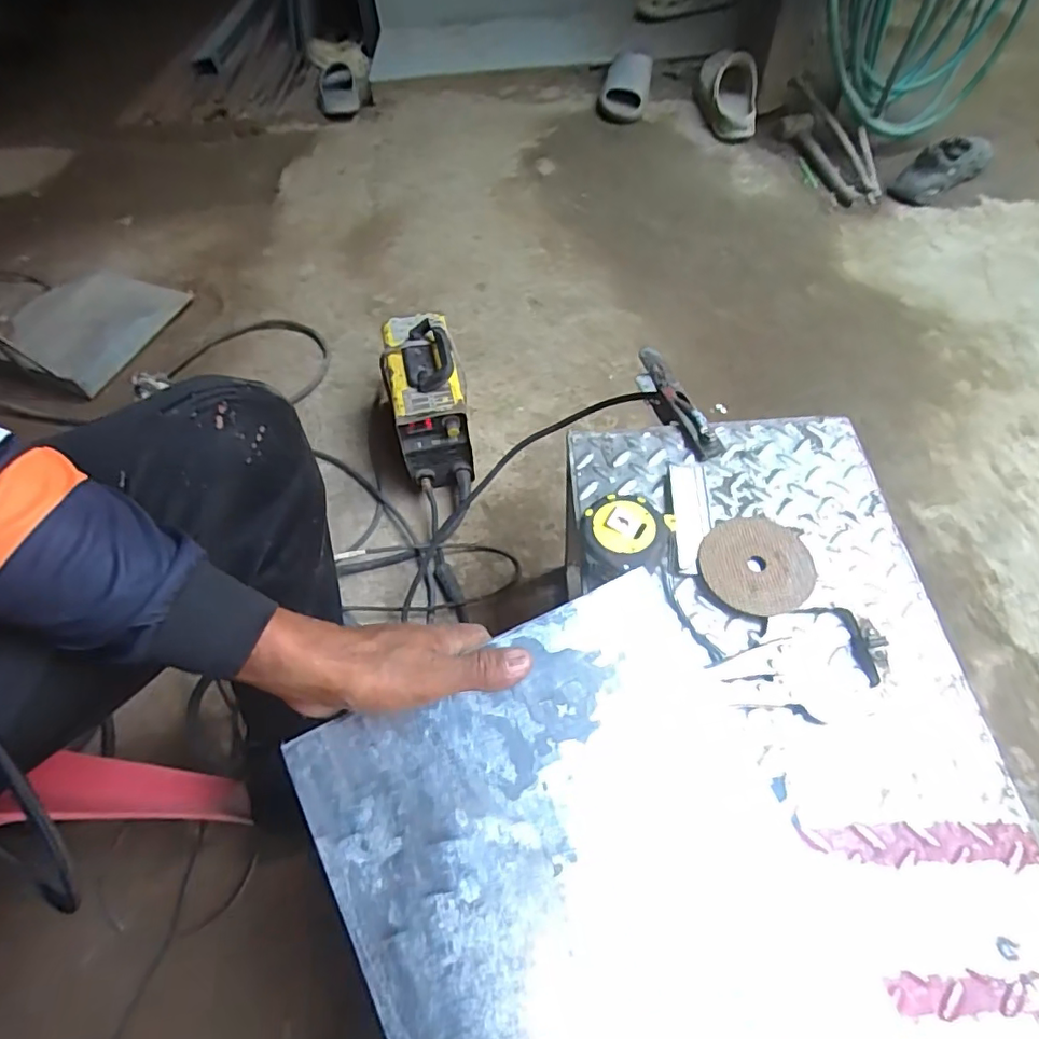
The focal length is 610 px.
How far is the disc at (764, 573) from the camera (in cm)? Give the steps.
Edge pixels: (697, 567), (815, 567)
Actual size ≈ 10.6 cm
Size in the image = 815 - 697 = 118 px
Distance from the camera = focal length · actual size / size in the image = 610 · 10.6 / 118 = 54.8 cm
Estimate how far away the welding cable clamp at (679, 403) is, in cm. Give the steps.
Edge pixels: (639, 351), (716, 455)
Actual size ≈ 14.4 cm
Size in the image = √((716 - 639)² + (455 - 351)²) = 129 px
Distance from the camera = focal length · actual size / size in the image = 610 · 14.4 / 129 = 68.1 cm
